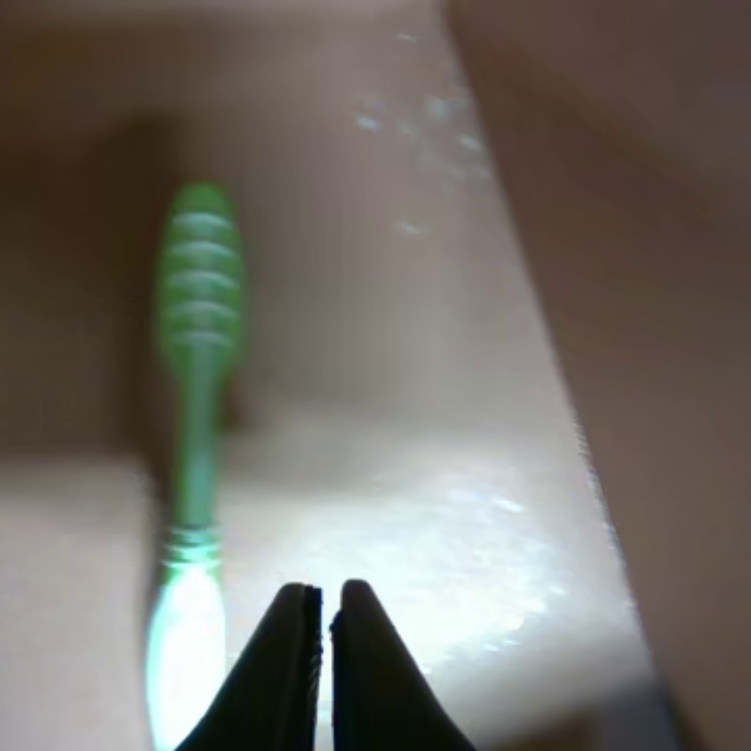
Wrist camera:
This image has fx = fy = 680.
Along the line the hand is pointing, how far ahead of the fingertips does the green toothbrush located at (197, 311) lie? approx. 0.031 meters
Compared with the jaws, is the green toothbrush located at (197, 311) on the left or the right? left
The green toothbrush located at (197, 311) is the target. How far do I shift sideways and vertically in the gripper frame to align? left by 0.017 meters, then up by 0.034 meters
